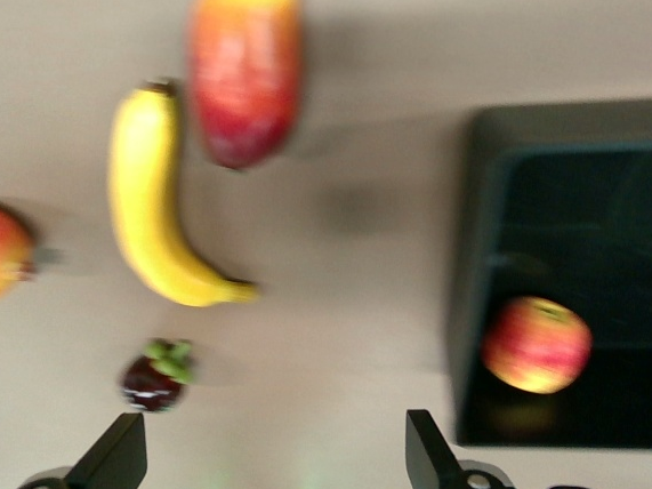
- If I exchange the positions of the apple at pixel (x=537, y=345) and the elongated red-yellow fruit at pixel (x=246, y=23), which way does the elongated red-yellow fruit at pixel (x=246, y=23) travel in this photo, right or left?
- Right.
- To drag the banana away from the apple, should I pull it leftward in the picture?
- Yes.
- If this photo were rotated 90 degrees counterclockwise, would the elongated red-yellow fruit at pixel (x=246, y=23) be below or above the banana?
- Above.
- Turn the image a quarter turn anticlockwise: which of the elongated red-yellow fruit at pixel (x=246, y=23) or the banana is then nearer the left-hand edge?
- The elongated red-yellow fruit.
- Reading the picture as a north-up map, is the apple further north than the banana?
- No.
